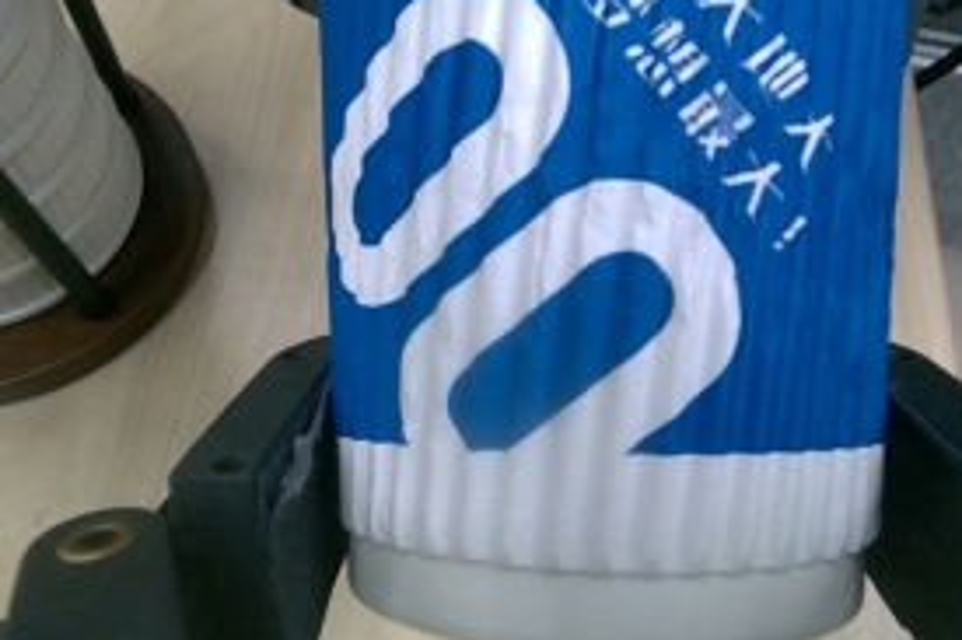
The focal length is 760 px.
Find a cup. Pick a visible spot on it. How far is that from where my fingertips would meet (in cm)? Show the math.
Where the fingertips would meet: pixel (583, 386), depth: about 11.4 cm
Cup: pixel (613, 82), depth: about 5.9 cm
Ahead = object depth - fingertip depth = 5.9 - 11.4 = -5.5 cm
Right of the fingertips: about -0.2 cm
Down from the fingertips: about -2.7 cm
Straight-line distance = sqrt(ahead^2 + right^2 + down^2) = sqrt((-5.5)^2 + (-0.2)^2 + (-2.7)^2) = 6.1 cm
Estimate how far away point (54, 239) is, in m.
0.158
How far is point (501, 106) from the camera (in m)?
0.061
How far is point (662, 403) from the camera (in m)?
0.063
